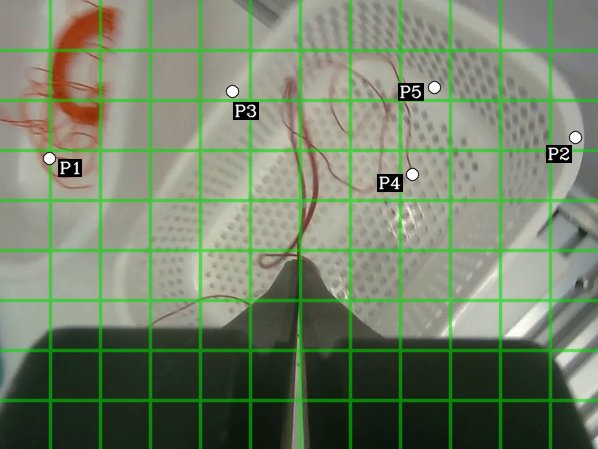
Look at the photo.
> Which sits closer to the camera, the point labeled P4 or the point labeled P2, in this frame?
The point labeled P2
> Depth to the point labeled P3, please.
Roughly 29.0 centimetres
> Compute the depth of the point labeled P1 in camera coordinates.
Roughly 42.8 centimetres
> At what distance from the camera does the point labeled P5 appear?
Roughly 32.6 centimetres
